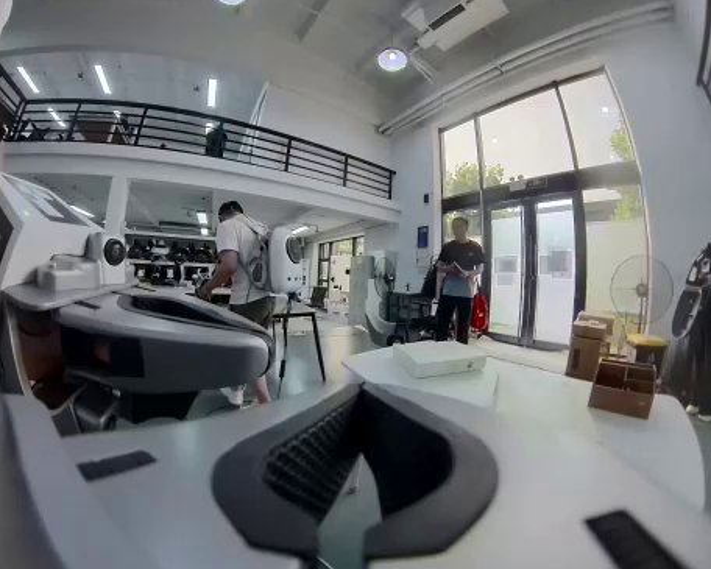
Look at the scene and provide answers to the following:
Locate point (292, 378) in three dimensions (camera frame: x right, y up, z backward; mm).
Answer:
(-737, -1102, -2633)

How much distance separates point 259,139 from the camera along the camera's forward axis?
3635mm

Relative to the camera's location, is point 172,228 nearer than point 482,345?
No

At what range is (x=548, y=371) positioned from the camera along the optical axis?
7.493 ft

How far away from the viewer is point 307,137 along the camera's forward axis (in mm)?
4140

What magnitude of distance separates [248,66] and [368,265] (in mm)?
5074

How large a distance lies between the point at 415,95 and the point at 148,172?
17.916ft

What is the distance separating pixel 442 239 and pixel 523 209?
165.9 centimetres

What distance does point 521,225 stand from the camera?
3.26 m

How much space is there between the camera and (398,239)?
520.2cm

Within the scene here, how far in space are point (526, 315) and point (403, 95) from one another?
5.53 m

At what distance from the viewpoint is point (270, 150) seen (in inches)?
147.18

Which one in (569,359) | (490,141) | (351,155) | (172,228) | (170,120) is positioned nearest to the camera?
(569,359)

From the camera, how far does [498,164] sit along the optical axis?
347.6 cm

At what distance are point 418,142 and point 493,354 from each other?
4.54m

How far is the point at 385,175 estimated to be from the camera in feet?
17.02

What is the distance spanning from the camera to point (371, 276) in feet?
17.52

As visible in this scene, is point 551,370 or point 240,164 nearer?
point 551,370

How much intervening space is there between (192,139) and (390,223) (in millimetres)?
4528

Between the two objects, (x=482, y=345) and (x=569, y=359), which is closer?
(x=569, y=359)

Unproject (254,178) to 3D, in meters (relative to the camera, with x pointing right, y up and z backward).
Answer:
(-1.652, 1.705, -3.422)

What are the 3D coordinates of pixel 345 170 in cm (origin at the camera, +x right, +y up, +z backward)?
(-21.9, 236.7, -453.3)

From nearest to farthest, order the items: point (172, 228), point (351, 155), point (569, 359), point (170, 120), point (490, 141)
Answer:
point (569, 359)
point (170, 120)
point (490, 141)
point (351, 155)
point (172, 228)
